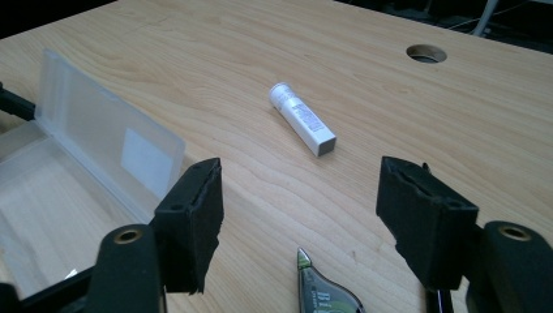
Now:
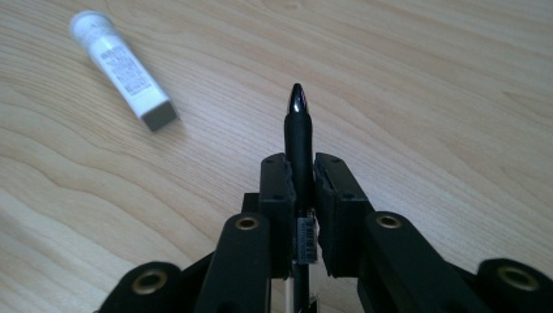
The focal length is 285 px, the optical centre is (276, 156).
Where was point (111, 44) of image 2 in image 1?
[297, 102]
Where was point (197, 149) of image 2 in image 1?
[347, 170]
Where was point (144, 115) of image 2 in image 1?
[321, 144]
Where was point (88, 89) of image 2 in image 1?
[272, 127]
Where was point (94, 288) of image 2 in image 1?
[290, 241]
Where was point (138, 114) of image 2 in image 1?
[318, 142]
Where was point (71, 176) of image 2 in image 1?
[267, 175]
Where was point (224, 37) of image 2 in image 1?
[358, 106]
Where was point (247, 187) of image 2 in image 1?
hidden
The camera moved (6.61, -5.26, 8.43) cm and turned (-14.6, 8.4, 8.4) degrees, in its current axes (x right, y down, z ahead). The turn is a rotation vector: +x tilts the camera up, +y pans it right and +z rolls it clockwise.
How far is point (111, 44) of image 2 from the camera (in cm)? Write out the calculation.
In image 1: (297, 102)
Lens distortion: small
Corrected for the turn = (297, 102) rotated by (14.6, -8.4, -8.4) degrees = (241, 21)
Parallax in x = 241 - 111 = 130 px
Pixels from centre = 241 - 276 = -35 px
Depth = (focal length * move right - pixels from centre * move ahead) / parallax = (285 * 6.61 - (-35) * 8.43) / 130 = (1883.85 - (-295.05)) / 130 = 2178.9 / 130 = 16.8 cm
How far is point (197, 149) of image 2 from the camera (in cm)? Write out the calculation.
In image 1: (347, 170)
Lens distortion: small
Corrected for the turn = (347, 170) rotated by (14.6, -8.4, -8.4) degrees = (301, 90)
Parallax in x = 301 - 197 = 104 px
Pixels from centre = 301 - 276 = 25 px
Depth = (focal length * move right - pixels from centre * move ahead) / parallax = (285 * 6.61 - 25 * 8.43) / 104 = (1883.85 - 210.75) / 104 = 1673.1 / 104 = 16.1 cm
